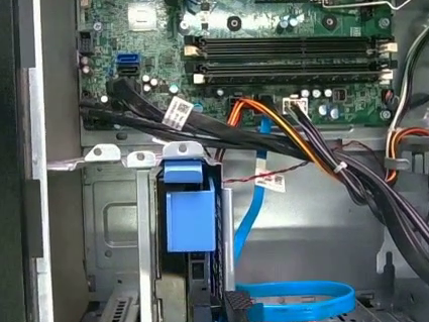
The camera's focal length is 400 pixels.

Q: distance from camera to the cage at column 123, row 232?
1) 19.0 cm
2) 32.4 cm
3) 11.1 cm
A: 2) 32.4 cm
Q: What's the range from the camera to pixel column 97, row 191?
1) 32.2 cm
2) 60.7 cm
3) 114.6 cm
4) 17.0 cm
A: 1) 32.2 cm
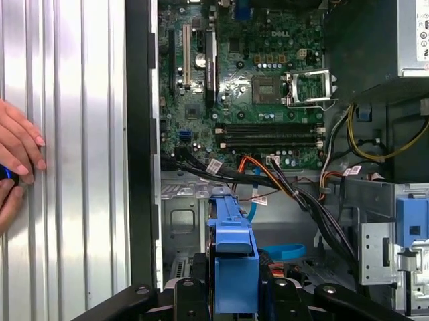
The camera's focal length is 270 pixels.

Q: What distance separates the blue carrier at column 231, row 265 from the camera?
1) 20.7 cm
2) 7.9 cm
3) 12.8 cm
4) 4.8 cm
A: 3) 12.8 cm
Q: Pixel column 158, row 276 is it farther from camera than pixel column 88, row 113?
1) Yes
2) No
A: 2) No
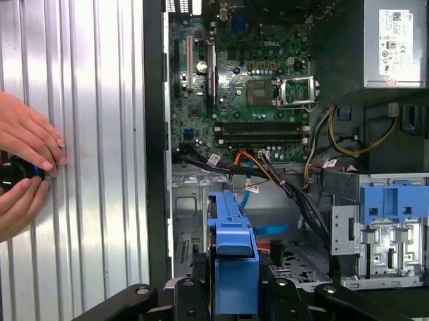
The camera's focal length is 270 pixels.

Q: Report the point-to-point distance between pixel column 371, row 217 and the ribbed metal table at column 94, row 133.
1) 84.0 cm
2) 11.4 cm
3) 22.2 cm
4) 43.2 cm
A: 4) 43.2 cm
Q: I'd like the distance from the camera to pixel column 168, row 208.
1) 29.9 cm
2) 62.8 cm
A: 1) 29.9 cm
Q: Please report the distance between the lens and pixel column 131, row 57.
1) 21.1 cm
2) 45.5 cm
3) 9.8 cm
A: 2) 45.5 cm
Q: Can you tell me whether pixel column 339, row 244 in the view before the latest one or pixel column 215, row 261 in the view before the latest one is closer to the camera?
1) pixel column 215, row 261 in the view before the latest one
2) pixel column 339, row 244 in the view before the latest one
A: 1) pixel column 215, row 261 in the view before the latest one
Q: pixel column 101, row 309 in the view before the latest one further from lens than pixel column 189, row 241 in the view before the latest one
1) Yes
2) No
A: 2) No
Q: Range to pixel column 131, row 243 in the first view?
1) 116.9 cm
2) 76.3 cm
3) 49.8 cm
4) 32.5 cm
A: 4) 32.5 cm
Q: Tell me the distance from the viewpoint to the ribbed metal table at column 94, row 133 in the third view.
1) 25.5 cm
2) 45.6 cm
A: 2) 45.6 cm
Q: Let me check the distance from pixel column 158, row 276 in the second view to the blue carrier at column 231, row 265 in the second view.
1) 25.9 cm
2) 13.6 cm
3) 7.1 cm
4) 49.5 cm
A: 2) 13.6 cm
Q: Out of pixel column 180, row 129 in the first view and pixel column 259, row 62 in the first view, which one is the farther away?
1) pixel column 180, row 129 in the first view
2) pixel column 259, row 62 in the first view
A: 2) pixel column 259, row 62 in the first view
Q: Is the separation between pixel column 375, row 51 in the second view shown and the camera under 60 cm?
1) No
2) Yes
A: 2) Yes
